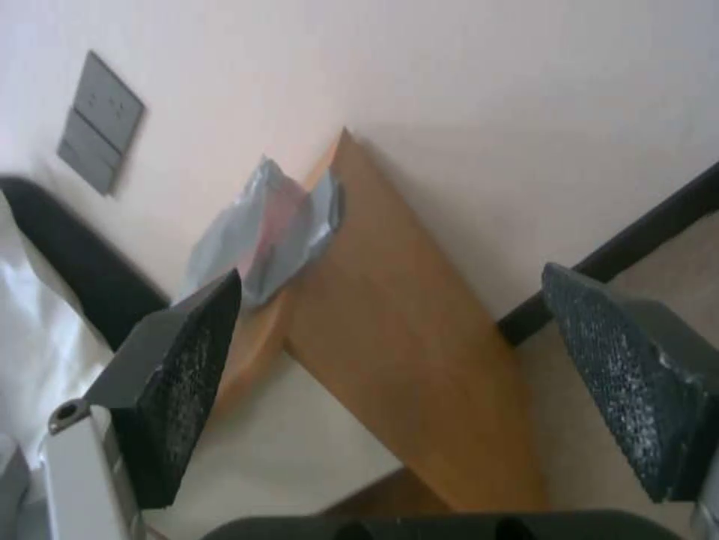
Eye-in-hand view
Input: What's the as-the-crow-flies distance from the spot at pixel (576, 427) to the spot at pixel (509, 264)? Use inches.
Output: 8.5 inches
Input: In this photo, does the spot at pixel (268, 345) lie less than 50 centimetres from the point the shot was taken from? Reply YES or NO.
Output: YES
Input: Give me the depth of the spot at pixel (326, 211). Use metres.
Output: 0.299 metres
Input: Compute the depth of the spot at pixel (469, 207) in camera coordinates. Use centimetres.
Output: 59.1 centimetres
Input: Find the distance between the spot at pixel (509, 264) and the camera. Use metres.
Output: 0.631 metres
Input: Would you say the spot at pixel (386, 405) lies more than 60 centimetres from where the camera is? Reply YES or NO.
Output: NO
